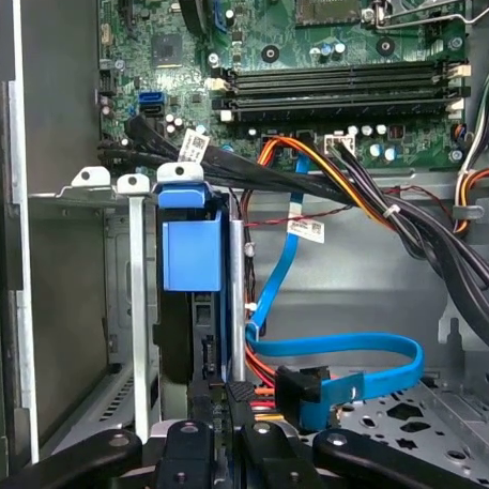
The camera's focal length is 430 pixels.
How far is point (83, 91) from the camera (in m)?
0.265
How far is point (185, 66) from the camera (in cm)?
29.4
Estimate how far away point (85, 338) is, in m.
0.265
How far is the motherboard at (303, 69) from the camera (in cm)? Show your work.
True size ≈ 23.8 cm
Opposite edges: (99, 66), (467, 73)
Size in the image = √((467 − 99)² + (73 − 66)²) = 368 px
Distance from the camera = focal length × true size / size in the image = 430 × 23.8 / 368 = 27.8 cm
